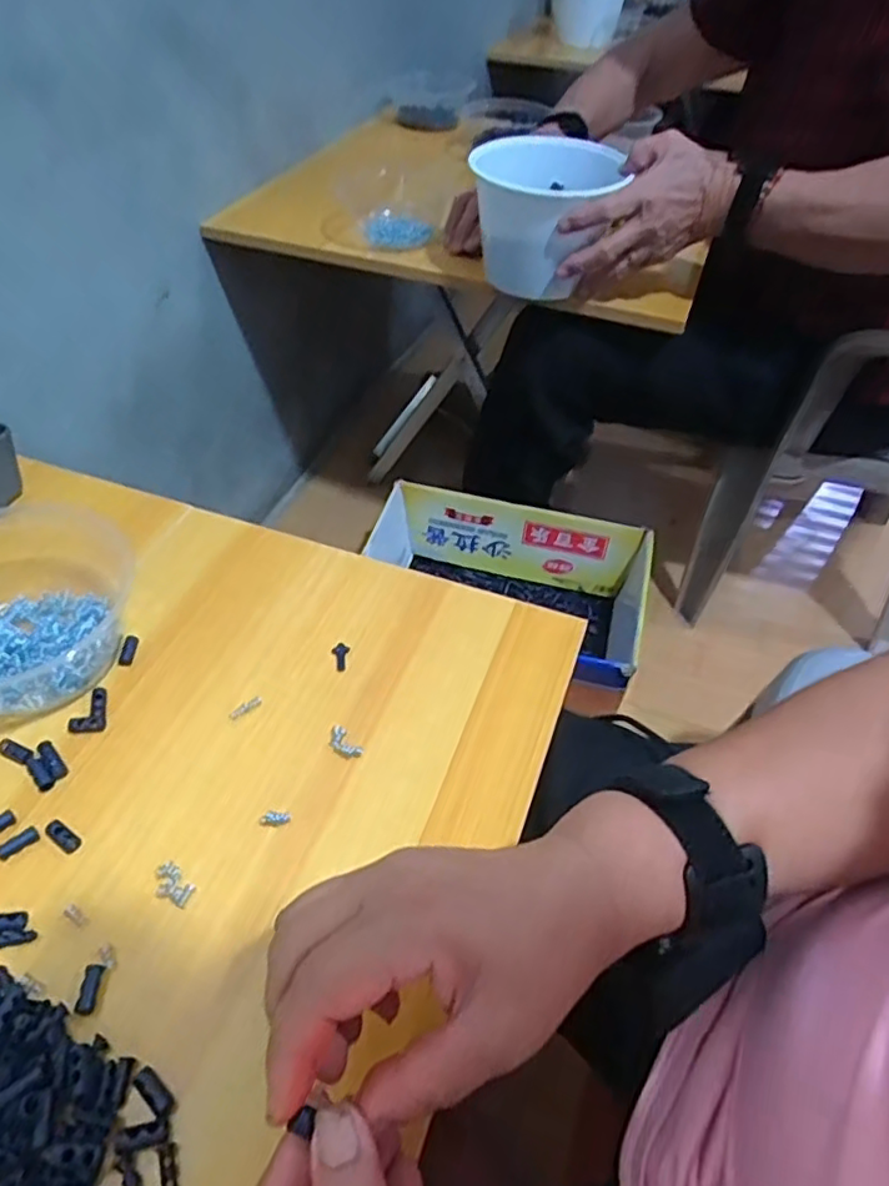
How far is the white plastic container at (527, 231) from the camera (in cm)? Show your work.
Opposite edges: (550, 136), (550, 302)
True span: about 18.1 cm
Span in pixels = 302 - 136 = 166 px
Focal length: about 710 px
Distance from the camera = focal length * true span / span in pixels = 710 * 18.1 / 166 = 77.4 cm
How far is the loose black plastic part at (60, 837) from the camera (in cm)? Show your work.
Opposite edges: (48, 824), (78, 850)
True span: about 2.0 cm
Span in pixels = sqrt((78 - 48)^2 + (850 - 824)^2) = 40 px
Distance from the camera = focal length * true span / span in pixels = 710 * 2.0 / 40 = 35.5 cm
